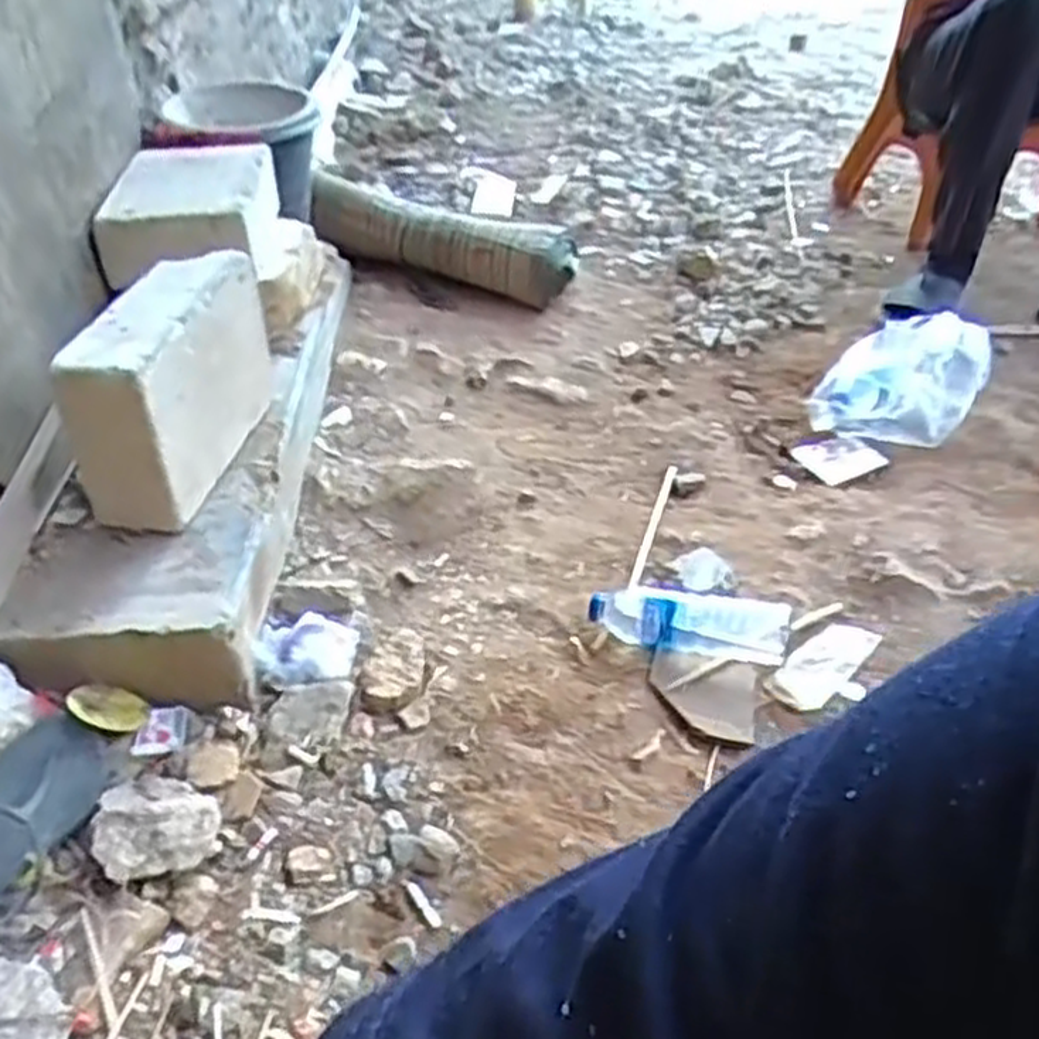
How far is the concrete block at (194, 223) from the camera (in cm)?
141.1
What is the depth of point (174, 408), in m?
1.070
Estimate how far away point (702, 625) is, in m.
1.071
